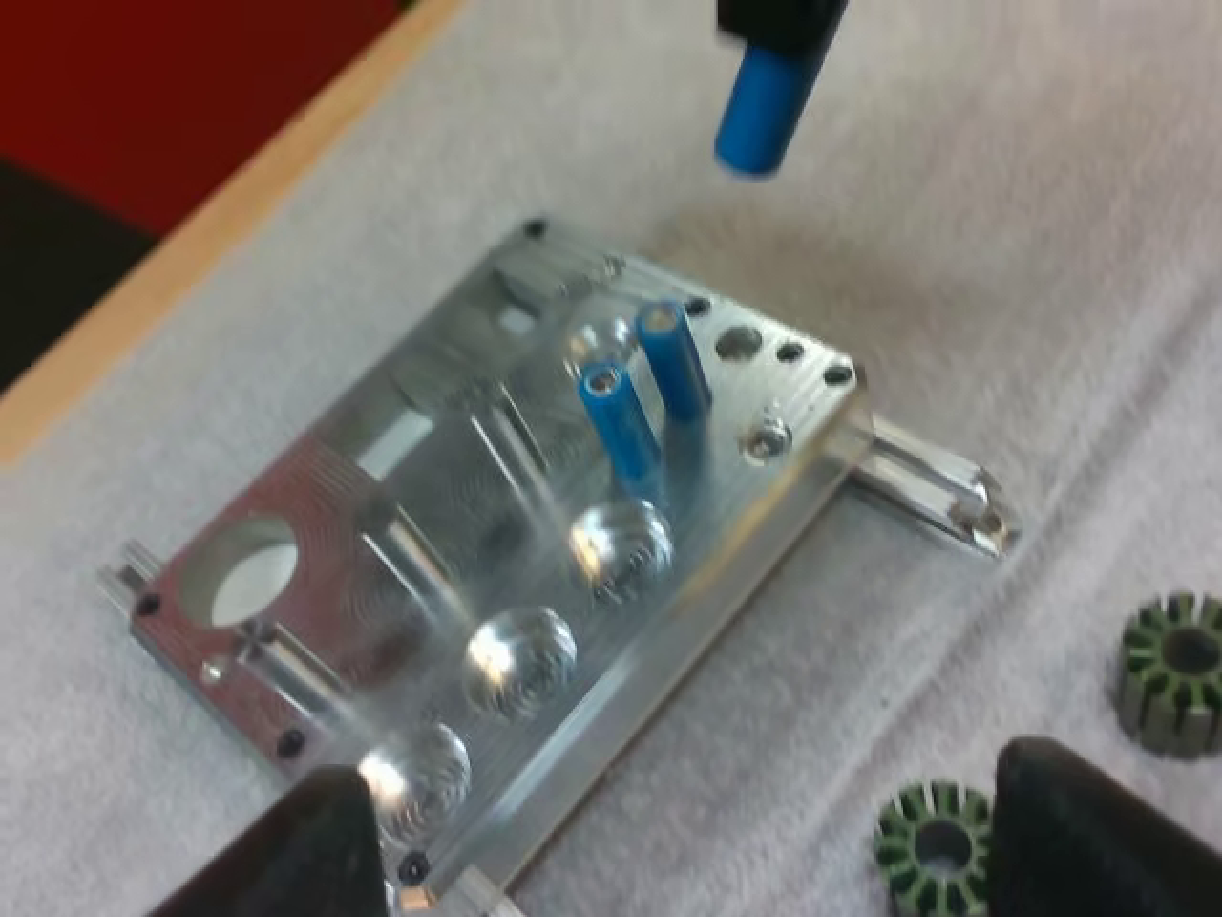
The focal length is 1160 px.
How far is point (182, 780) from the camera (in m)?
0.472
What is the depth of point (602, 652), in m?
0.390
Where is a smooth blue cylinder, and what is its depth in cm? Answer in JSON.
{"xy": [663, 333], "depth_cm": 39.9}
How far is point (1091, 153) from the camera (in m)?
0.531
